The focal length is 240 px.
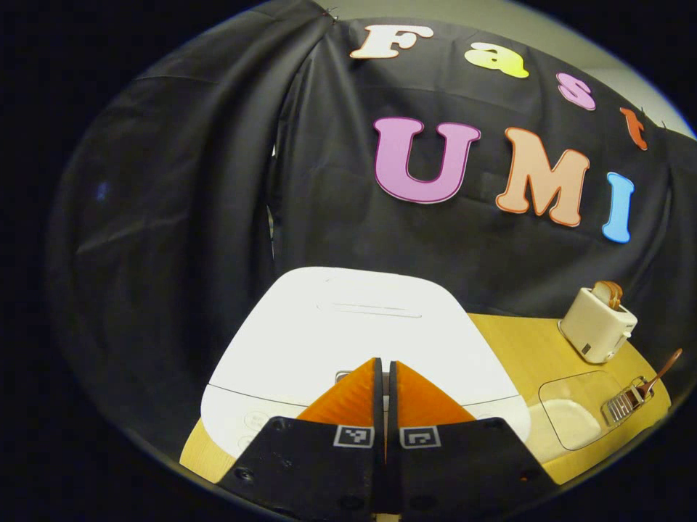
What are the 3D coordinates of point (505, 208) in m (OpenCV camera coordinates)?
(0.448, -0.179, 0.544)

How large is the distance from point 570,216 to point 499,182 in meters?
0.309

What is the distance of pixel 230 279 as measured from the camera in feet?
1.978

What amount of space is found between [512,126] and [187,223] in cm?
91.5

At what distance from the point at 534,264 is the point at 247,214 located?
2.962ft

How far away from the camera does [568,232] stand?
507 mm

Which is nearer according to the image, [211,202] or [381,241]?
[211,202]

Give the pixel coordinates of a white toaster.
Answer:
(596, 325)

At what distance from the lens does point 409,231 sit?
0.674 m

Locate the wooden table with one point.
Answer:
(525, 348)

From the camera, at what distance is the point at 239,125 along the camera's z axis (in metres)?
0.465

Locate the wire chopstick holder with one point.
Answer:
(621, 406)

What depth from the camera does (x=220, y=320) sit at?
0.589 meters

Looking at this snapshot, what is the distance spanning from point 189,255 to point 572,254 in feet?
3.761

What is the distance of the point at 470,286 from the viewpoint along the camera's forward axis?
2.203 ft

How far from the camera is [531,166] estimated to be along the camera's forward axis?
0.470m

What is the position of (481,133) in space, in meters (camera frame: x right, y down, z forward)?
(0.363, -0.428, 0.495)

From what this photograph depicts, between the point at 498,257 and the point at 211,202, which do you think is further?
the point at 498,257

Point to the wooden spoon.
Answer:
(664, 368)

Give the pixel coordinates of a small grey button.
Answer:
(341, 375)

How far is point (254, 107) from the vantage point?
0.471 m

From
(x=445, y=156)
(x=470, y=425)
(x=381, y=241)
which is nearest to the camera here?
(x=470, y=425)
